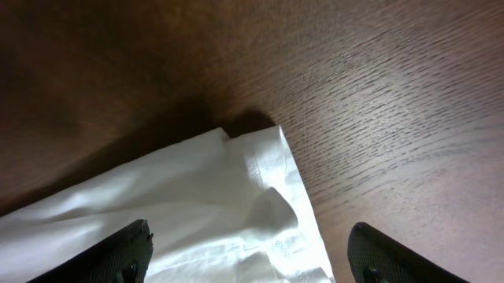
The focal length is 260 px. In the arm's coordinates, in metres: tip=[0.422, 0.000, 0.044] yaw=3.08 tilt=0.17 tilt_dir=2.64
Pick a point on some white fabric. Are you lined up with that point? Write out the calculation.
White fabric: pixel (214, 189)
Going straight down, the gripper lands at: (237, 165)
Offset right in the picture ≈ -0.012 m
Offset up in the picture ≈ -0.015 m
Picture right, in the arm's axes = (cos(yaw), sin(yaw)) = (cos(3.08), sin(3.08)) = (-0.998, 0.062)
Picture up, in the arm's axes = (-sin(yaw), cos(yaw)) = (-0.062, -0.998)
Move = offset right * picture right + offset up * picture up = -0.012 * (-0.998, 0.062) + (-0.015) * (-0.062, -0.998) = (0.013, 0.014) m
Goal = tip + move = (0.422, 0.000) + (0.013, 0.014) = (0.435, 0.014) m
Length of the move = sqrt(0.013^2 + 0.014^2) = 0.019 m
Lined up (within 0.02 m)? 0.019 < 0.02, so yes
